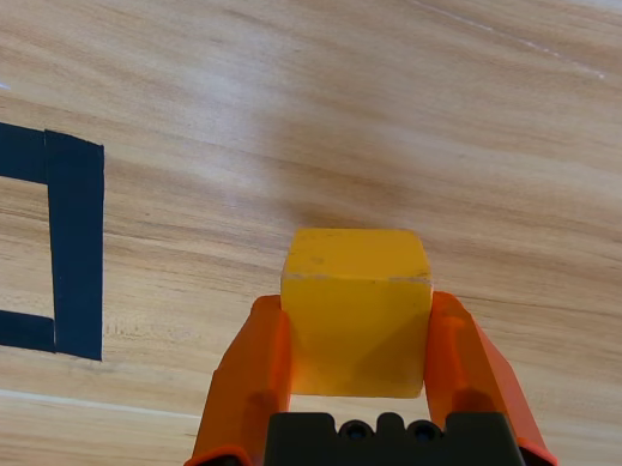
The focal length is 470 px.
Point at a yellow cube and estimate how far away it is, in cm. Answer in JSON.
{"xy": [356, 286], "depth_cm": 12.4}
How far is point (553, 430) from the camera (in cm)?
26.2
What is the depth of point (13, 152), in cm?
16.6
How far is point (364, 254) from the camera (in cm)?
13.6
